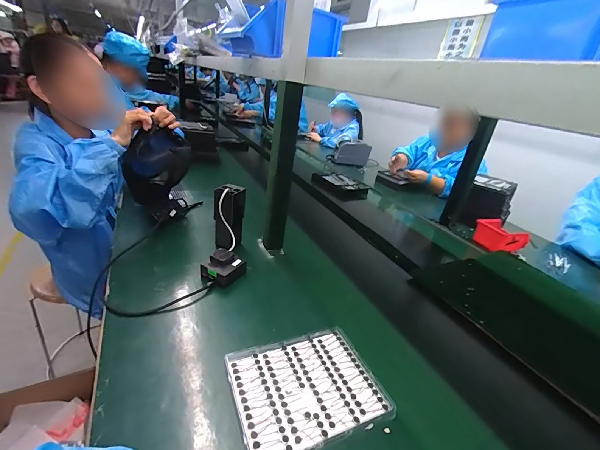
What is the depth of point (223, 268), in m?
0.62
